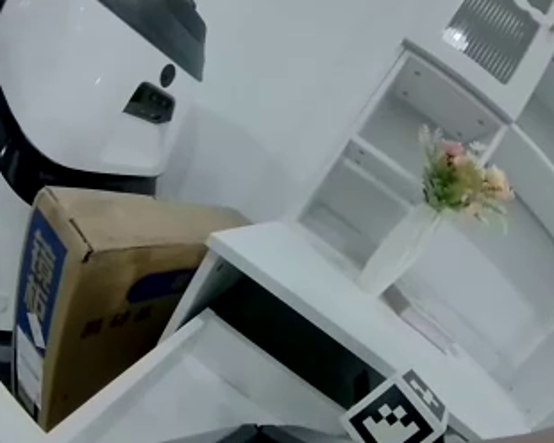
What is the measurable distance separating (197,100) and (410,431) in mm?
1144

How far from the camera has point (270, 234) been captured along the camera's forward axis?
0.472m

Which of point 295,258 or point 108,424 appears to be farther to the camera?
point 295,258

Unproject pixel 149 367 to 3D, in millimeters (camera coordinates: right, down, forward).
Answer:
(-134, 145, 231)

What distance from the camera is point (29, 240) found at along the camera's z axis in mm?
327

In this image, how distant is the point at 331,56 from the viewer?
91.0 cm

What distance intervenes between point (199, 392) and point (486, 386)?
77.0 cm

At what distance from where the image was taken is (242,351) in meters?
0.360

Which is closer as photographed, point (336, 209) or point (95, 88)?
point (95, 88)

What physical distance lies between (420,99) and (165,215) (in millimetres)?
752

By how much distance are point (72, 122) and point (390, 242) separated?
67.2cm

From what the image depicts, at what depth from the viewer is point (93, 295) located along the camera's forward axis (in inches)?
12.80

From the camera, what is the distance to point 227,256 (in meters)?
0.303

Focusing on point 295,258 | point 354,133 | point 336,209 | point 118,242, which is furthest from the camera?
point 336,209

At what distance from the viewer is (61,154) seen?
45.1cm

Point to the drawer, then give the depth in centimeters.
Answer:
[102,402], 16.5 centimeters

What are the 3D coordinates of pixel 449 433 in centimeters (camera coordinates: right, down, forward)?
(24.2, 26.5, 25.3)

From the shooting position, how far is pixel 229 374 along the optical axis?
1.202ft
